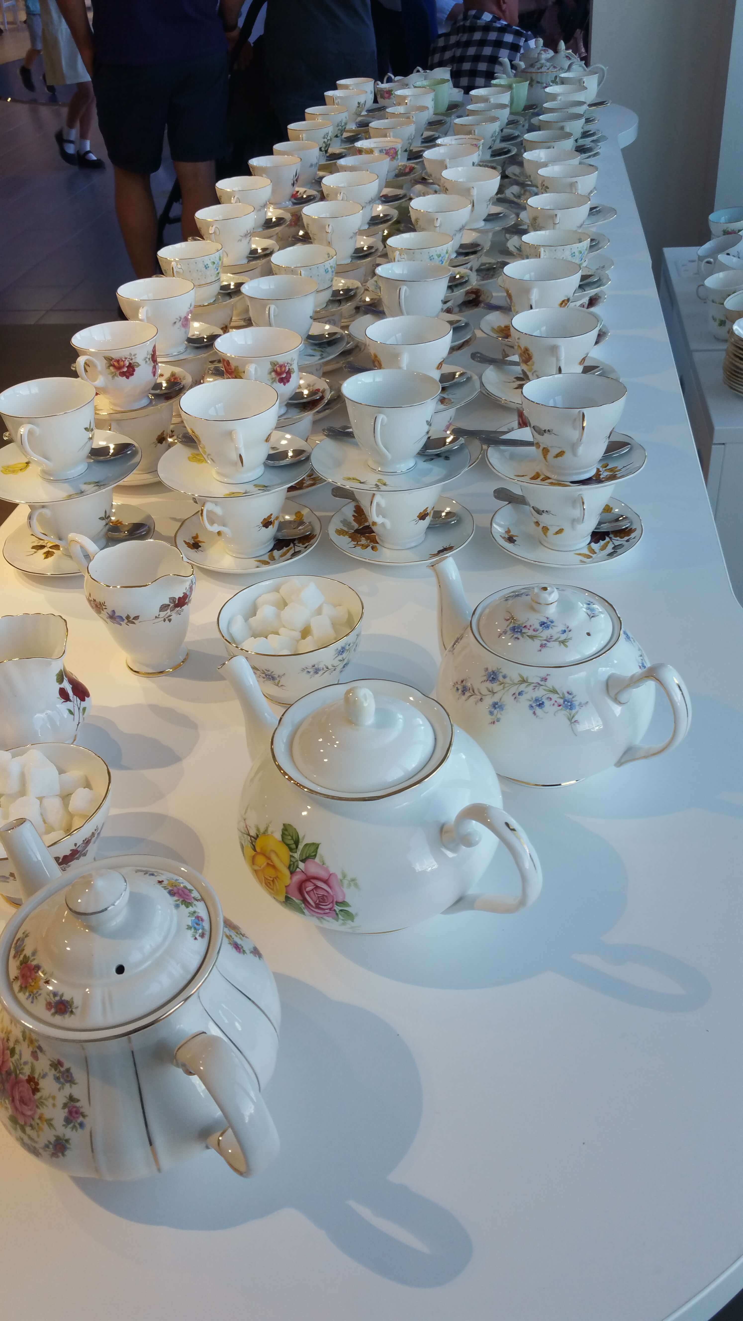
From the camera's point of view, how much farther is the white ceramic bowl seen at x=301, y=666 than the white teapot seen at x=369, y=807, in mm? Use a full sentence.
=> The extra depth of the white ceramic bowl seen at x=301, y=666 over the white teapot seen at x=369, y=807 is 231 mm.
I want the one farther from the camera, the white saucer seen at x=365, y=477 or the teapot lid seen at x=361, y=739. Use a full sentence.
=> Of the white saucer seen at x=365, y=477 and the teapot lid seen at x=361, y=739, the one sitting further away is the white saucer.
How far from the camera would you say the point at x=725, y=1105 is, in mm? Use a full sentence.
=> Relative to the camera, the point at x=725, y=1105 sits at a depth of 858 mm.
The point at x=274, y=301 and the point at x=280, y=798: which of them is farther from the lens? Use a full sentence.
=> Of the point at x=274, y=301 and the point at x=280, y=798, the one with the larger depth is the point at x=274, y=301.
How far is the point at x=259, y=519 from me, looking through this camera, in mm? Use a full sentence.
=> The point at x=259, y=519 appears at a camera distance of 1302 mm.
Can you estimate how far the teapot lid seen at x=361, y=739 is from the white ceramic bowl seen at x=301, y=666, in mm? Use a full sentence.
=> The distance separating the white ceramic bowl seen at x=301, y=666 and the teapot lid seen at x=361, y=739 is roughly 229 mm.
